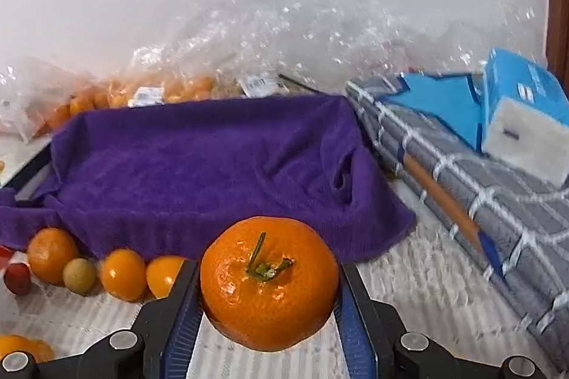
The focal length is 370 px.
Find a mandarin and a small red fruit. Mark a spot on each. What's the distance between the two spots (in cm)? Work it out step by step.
Mandarin: at (268, 309), depth ≈ 9.3 cm
Small red fruit: at (17, 278), depth ≈ 22.0 cm
Offset across the image ≈ 19.0 cm
Depth offset = 22.0 - 9.3 = 12.7 cm
Straight-line distance = √(offset across the image² + depth offset²) = √(19.0² + 12.7²) = 22.9 cm
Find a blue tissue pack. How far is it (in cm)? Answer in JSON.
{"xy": [533, 122], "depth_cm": 23.8}
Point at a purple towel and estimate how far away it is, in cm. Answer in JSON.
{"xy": [202, 164], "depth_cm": 35.0}
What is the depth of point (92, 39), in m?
0.544
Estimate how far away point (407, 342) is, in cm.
7.3
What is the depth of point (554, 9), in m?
0.420
